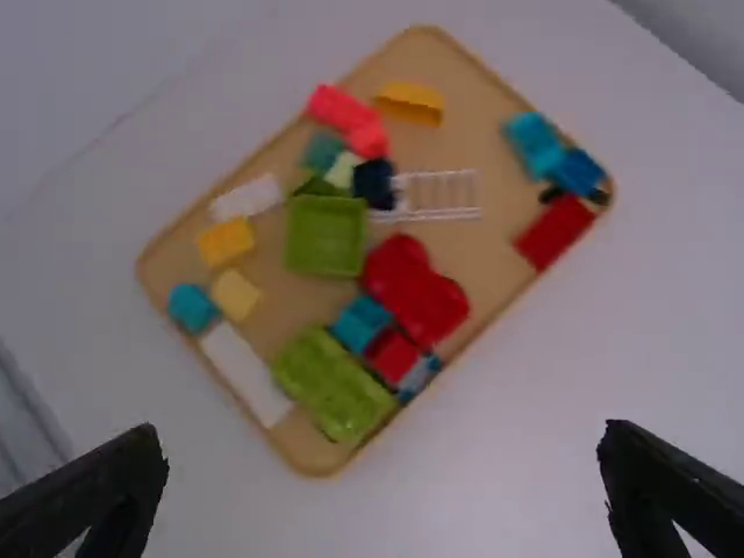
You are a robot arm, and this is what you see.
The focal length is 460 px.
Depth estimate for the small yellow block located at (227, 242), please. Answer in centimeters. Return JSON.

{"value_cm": 39.6}

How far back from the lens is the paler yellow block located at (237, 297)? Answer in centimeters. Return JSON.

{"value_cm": 39.0}

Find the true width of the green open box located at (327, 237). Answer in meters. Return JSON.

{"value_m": 0.064}

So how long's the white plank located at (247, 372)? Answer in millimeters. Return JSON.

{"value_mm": 100}

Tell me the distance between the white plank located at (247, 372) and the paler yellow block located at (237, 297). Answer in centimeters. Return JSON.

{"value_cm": 6.5}

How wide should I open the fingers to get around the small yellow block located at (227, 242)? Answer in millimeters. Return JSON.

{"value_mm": 49}

